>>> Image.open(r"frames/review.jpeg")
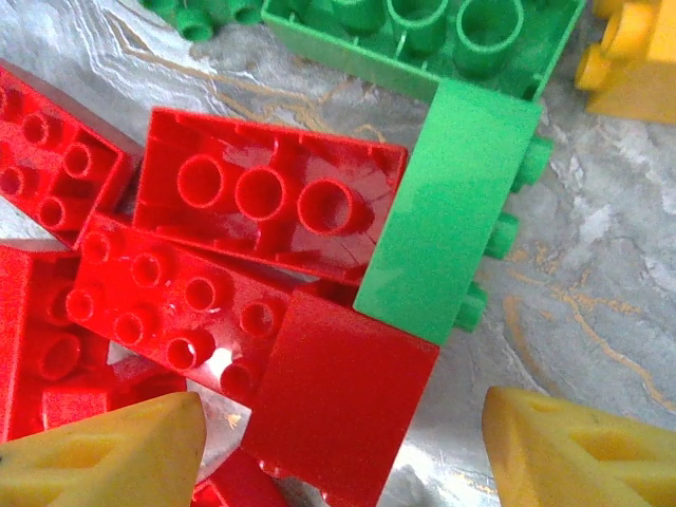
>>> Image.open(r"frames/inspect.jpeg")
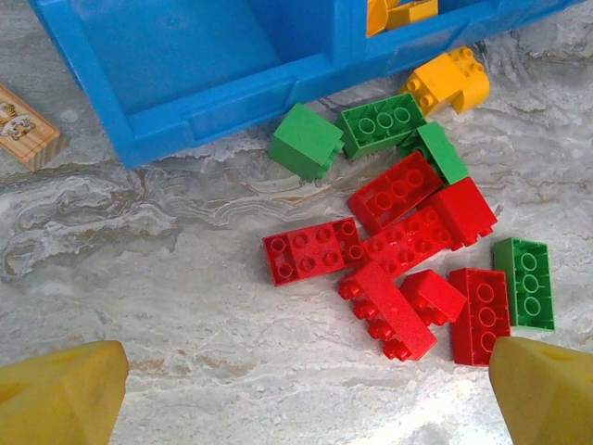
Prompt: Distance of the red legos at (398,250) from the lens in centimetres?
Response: approximately 24.8 centimetres

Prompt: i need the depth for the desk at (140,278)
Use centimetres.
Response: approximately 22.5 centimetres

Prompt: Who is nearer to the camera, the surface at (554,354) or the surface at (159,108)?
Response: the surface at (554,354)

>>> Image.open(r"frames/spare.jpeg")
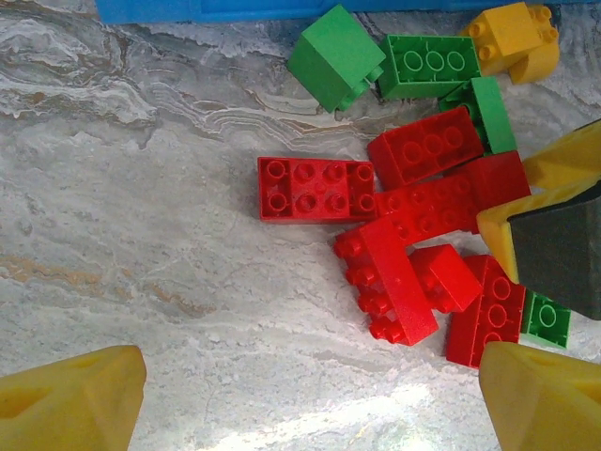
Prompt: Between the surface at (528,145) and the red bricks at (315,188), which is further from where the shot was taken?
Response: the surface at (528,145)

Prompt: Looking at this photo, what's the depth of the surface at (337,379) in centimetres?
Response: approximately 19.8 centimetres

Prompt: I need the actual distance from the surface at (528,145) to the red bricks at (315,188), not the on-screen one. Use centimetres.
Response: approximately 18.0 centimetres

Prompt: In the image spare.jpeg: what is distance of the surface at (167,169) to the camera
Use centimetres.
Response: approximately 18.8 centimetres

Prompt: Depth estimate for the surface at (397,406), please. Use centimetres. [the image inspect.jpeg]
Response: approximately 23.7 centimetres

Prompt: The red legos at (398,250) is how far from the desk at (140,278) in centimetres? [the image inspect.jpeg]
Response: approximately 16.9 centimetres

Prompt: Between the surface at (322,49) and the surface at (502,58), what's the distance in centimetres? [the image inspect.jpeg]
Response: approximately 21.8 centimetres

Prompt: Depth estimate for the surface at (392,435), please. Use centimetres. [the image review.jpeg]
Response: approximately 8.1 centimetres

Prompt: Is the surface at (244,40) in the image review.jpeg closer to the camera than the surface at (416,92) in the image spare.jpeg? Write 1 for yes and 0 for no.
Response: 1

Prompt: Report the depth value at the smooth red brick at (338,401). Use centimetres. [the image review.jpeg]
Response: approximately 8.4 centimetres

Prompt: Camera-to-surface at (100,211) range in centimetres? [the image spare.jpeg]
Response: approximately 17.5 centimetres

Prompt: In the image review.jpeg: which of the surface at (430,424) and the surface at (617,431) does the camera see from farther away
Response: the surface at (430,424)

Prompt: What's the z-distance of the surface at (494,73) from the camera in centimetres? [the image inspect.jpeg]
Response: approximately 33.9 centimetres

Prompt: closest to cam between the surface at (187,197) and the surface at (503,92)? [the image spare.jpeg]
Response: the surface at (187,197)

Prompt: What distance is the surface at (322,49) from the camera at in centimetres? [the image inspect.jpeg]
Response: approximately 23.5 centimetres

